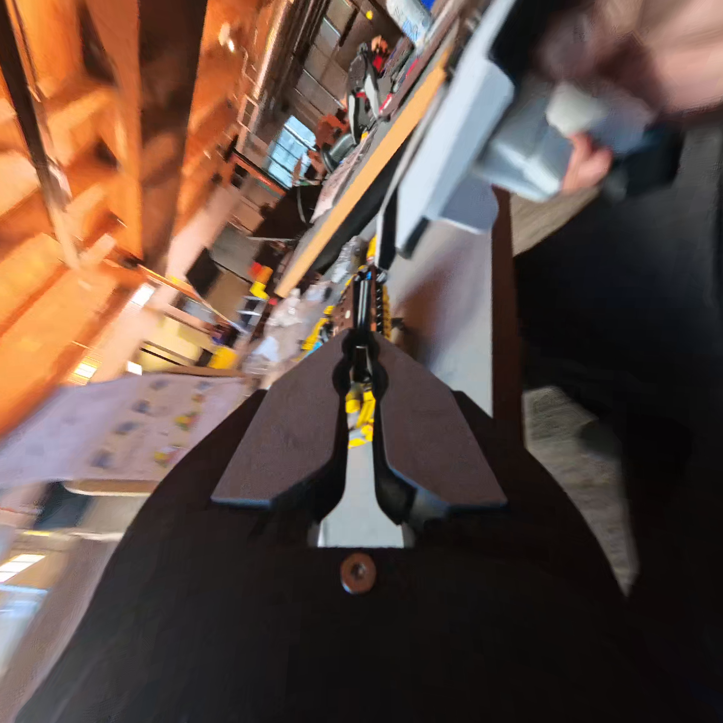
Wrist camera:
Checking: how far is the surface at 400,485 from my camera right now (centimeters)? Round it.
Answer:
7
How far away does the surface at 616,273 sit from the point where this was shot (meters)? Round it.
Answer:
0.26
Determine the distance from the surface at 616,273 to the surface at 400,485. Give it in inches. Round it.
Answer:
12
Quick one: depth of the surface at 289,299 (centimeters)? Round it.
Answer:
80
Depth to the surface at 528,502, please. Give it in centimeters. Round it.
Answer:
6
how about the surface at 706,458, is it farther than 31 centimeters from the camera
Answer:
no
